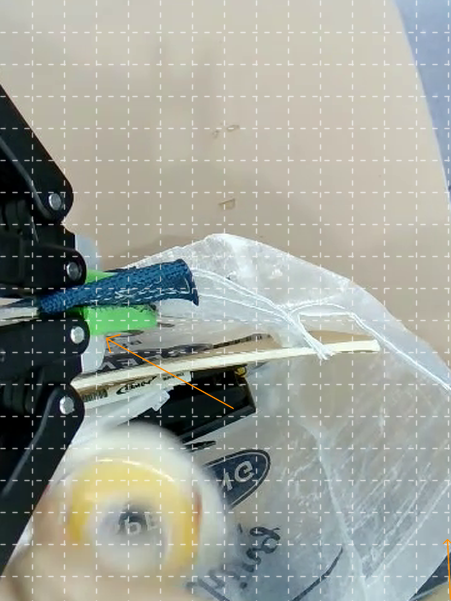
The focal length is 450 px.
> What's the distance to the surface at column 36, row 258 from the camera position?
9.7 cm
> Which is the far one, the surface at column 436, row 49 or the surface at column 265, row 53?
The surface at column 436, row 49
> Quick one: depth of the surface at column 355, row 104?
33.7 cm
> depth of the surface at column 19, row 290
9.3 cm
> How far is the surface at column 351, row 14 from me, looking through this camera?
32.2 cm
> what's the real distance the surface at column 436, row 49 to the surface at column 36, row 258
156.3 cm
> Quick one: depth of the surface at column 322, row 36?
32.4 cm
